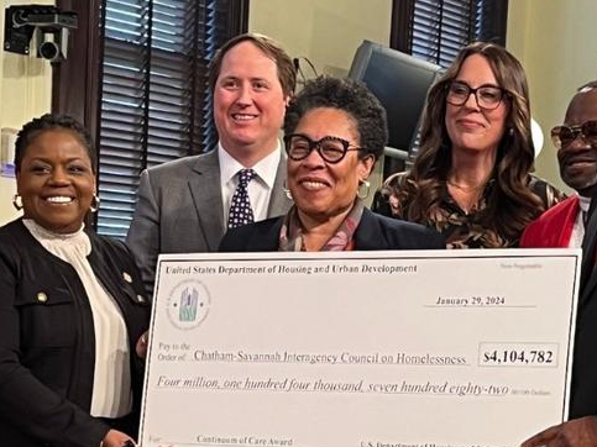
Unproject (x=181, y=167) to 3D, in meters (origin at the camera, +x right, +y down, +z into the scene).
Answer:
(-0.30, -0.14, 3.11)

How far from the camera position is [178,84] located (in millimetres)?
5488

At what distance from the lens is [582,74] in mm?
7418

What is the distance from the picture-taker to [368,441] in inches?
88.4

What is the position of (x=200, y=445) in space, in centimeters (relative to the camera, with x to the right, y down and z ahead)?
(-19, 43, 237)

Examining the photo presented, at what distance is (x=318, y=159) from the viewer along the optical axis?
2.42 metres

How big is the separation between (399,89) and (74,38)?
2159mm

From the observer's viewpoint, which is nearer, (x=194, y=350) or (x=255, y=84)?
(x=194, y=350)

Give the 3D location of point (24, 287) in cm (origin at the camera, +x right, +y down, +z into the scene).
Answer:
(-58, 13, 258)

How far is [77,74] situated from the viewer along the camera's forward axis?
4620 mm

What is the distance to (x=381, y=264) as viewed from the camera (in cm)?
232

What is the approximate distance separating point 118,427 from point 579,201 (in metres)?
1.13

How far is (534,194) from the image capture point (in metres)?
2.89

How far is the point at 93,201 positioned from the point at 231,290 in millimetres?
506

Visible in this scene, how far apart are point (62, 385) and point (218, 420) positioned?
393 mm

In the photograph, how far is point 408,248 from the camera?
2.47 meters

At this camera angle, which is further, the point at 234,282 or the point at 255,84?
the point at 255,84

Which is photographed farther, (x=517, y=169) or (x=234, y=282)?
(x=517, y=169)

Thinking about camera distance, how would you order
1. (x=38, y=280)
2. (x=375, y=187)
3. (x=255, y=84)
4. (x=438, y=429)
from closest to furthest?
1. (x=438, y=429)
2. (x=38, y=280)
3. (x=255, y=84)
4. (x=375, y=187)

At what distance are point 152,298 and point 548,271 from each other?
0.92 meters

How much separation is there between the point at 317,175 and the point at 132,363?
63 cm

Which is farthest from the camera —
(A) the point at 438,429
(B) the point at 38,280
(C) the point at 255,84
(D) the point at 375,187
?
(D) the point at 375,187

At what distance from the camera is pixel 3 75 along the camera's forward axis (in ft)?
14.2
